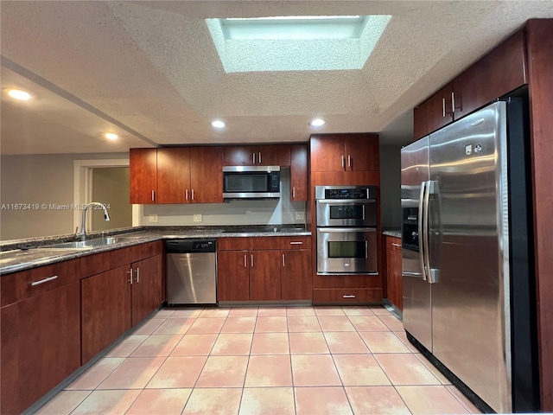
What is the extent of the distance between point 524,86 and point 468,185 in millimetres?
532

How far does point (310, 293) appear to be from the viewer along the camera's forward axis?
3.08 meters

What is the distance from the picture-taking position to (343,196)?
3047 millimetres

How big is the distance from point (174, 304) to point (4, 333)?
1.91 m

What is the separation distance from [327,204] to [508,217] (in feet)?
6.03

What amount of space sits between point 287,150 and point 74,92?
219 centimetres

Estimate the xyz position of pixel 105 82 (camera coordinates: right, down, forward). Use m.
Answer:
(-1.13, -0.83, 1.71)

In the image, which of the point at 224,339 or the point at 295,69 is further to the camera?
the point at 224,339

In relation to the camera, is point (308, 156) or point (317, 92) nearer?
point (317, 92)

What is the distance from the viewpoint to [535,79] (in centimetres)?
125

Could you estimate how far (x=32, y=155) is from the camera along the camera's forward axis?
12.9 ft

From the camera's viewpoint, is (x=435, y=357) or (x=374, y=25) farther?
(x=435, y=357)

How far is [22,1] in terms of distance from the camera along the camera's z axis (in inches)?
42.2

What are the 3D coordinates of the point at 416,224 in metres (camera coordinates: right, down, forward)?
(1.10, 0.13, 2.03)

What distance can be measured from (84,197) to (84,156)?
0.63 m

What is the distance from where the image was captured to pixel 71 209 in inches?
157

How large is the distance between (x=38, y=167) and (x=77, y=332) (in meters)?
3.51

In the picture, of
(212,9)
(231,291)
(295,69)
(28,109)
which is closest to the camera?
(212,9)

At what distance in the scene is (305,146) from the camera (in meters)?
3.36

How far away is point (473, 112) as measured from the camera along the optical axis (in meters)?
1.48

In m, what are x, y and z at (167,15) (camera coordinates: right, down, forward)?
(-0.50, -0.89, 1.19)

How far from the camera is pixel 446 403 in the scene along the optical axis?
59.7 inches

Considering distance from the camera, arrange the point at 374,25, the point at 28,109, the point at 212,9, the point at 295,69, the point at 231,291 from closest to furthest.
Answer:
the point at 212,9
the point at 374,25
the point at 295,69
the point at 28,109
the point at 231,291
